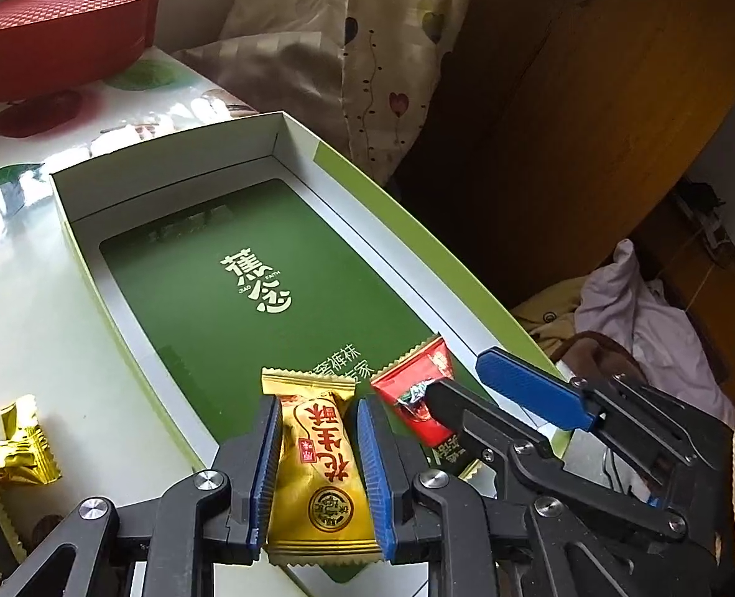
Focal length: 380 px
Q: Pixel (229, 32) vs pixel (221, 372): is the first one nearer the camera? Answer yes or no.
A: no
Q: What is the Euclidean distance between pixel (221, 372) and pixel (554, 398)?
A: 13.8cm
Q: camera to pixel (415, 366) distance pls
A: 16.6cm
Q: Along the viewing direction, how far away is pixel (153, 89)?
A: 25.1cm
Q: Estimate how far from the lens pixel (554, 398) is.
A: 14.2cm
